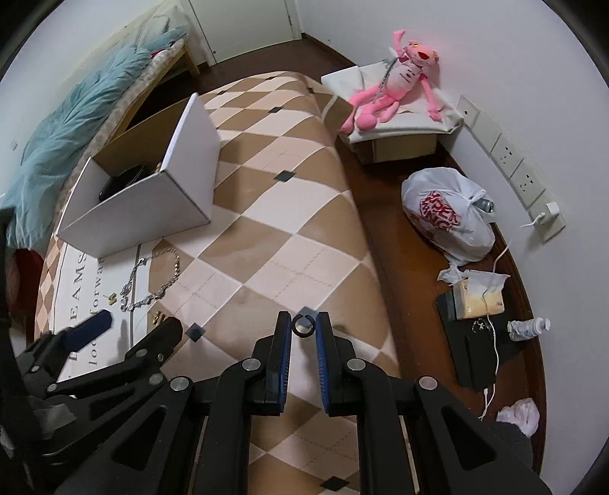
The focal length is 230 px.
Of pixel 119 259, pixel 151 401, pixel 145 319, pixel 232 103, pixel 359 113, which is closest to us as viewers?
pixel 151 401

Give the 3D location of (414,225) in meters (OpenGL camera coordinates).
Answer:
(0.320, 0.097, -0.617)

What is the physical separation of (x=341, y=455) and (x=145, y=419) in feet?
0.397

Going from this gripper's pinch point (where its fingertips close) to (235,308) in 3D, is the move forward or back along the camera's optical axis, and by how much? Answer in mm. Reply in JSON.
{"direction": "forward", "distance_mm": 27}

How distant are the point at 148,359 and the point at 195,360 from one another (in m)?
0.055

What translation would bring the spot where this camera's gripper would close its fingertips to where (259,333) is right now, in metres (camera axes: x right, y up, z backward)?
(-0.030, -0.012, -0.017)

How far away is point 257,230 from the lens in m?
0.177

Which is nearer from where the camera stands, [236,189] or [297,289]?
[297,289]

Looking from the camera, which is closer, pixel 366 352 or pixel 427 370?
pixel 366 352

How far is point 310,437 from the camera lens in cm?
11.6

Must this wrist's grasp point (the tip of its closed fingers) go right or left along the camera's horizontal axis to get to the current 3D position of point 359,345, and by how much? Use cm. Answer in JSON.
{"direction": "right", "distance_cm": 3.3}

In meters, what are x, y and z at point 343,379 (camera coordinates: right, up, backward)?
(0.014, -0.041, -0.072)

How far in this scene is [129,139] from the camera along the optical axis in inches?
7.49

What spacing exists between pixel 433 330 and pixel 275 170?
53.7cm

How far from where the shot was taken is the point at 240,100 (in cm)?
27.0

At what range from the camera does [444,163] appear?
2.087 feet

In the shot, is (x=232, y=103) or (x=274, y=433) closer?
(x=274, y=433)

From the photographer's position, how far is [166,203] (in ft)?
0.502

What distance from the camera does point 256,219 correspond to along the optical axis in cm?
18.1

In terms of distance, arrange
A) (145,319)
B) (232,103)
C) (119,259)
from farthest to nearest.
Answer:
(232,103)
(119,259)
(145,319)

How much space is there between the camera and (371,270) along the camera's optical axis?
0.513ft

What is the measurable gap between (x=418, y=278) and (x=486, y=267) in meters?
0.226

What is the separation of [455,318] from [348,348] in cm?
55.3

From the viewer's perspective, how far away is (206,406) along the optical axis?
61 millimetres

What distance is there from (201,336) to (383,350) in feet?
0.406

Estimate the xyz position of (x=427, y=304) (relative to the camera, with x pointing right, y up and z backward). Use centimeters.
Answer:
(31.8, -11.5, -53.5)

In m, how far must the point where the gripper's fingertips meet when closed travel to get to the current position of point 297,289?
0.030
